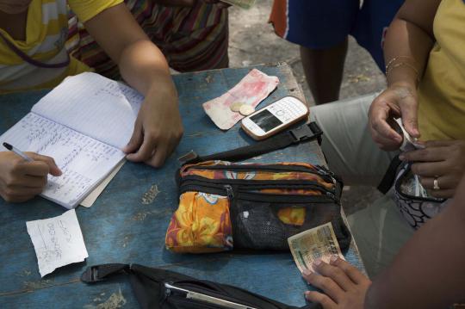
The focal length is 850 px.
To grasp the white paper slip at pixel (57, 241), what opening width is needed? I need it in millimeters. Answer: 90 mm
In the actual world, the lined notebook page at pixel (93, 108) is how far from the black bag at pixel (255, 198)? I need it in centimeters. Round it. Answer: 36 cm
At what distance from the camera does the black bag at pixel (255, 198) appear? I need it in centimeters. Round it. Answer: 122 cm
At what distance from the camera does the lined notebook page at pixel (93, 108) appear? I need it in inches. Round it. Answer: 56 in
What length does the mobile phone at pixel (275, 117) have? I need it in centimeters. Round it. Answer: 11 cm
